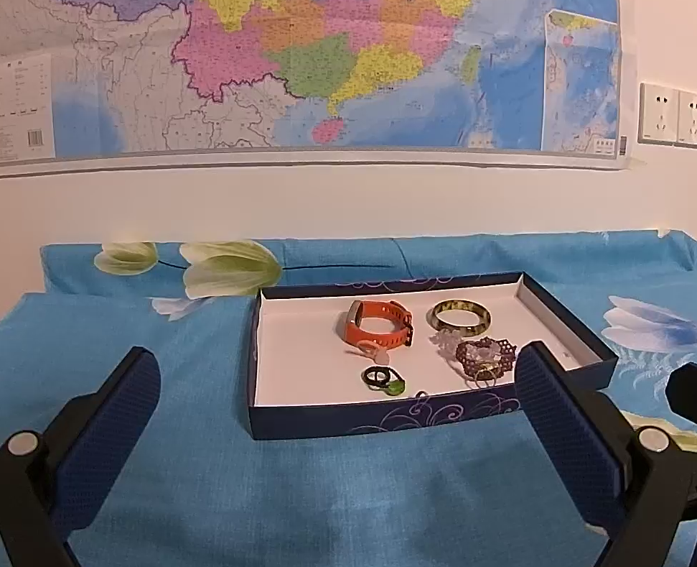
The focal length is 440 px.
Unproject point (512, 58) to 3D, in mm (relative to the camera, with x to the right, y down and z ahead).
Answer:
(207, -270, 467)

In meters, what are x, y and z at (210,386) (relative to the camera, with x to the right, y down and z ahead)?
(-0.111, 0.086, 0.343)

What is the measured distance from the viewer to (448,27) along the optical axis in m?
0.445

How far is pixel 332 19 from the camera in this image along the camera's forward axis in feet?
1.418

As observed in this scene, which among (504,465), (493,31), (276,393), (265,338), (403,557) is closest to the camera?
(403,557)

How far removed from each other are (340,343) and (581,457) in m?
0.336

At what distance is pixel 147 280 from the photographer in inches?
20.09

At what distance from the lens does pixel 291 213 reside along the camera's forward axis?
20.68 inches

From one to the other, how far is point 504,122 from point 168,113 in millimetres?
412

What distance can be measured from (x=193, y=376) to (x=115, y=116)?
1.091ft

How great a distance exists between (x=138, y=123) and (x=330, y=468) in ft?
1.422

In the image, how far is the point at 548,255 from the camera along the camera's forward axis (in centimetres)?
55.3

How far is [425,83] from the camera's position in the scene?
1.551ft

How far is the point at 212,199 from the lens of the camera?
0.508m

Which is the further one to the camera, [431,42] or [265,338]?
[431,42]

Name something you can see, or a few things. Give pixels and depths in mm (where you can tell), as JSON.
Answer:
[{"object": "green stone", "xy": [382, 379], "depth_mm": 354}, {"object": "green-yellow bangle", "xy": [460, 316]}, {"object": "shallow dark blue box", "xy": [375, 417], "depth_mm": 297}, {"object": "dark beaded bracelet", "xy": [484, 358]}, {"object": "orange watch band", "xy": [381, 323]}]

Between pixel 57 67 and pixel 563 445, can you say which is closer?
pixel 563 445

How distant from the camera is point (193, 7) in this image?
411 mm
